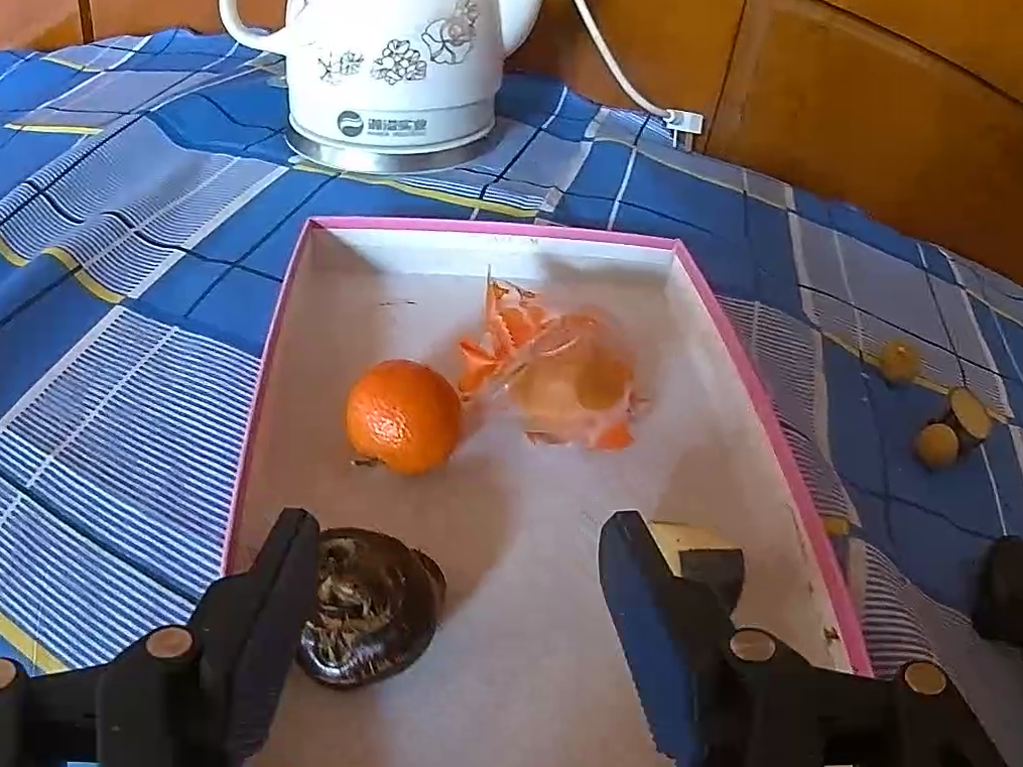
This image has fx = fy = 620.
**Would you say the whole orange at x=403, y=409 is wider than 4.9cm? Yes or no?**
no

**Which one is more in the foreground, the whole orange at x=403, y=409 or the dark wrinkled fruit?**
It's the dark wrinkled fruit.

**What's the distance from my viewpoint to the white electric kettle? No need to be exact.**
32cm or so.

